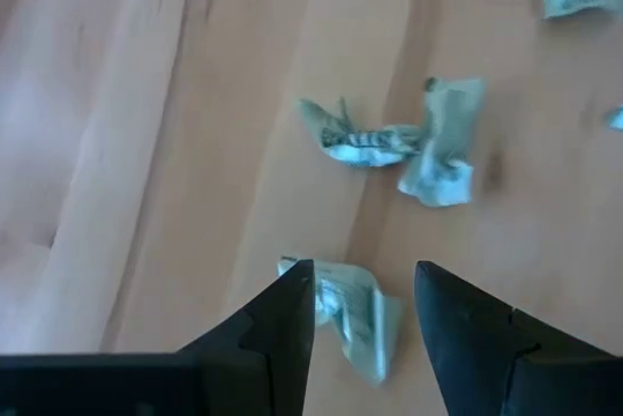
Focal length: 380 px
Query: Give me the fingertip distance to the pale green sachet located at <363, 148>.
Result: approximately 5.2 centimeters
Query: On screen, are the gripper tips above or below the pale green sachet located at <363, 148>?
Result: below
